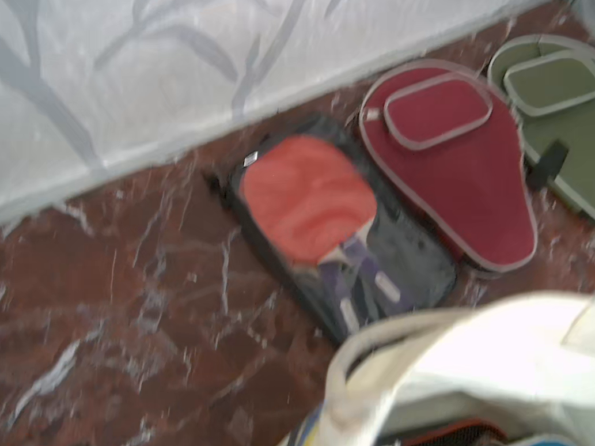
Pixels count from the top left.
To get the maroon zip cover at x=459, y=181 out of the picture by the shortest sideways route, do I slide it left or right?
(a) right
(b) left
Answer: a
If this photo were rotated a quarter turn clockwise, which part would the maroon zip cover at x=459, y=181 end up in, top or bottom?
(a) bottom
(b) top
Answer: a
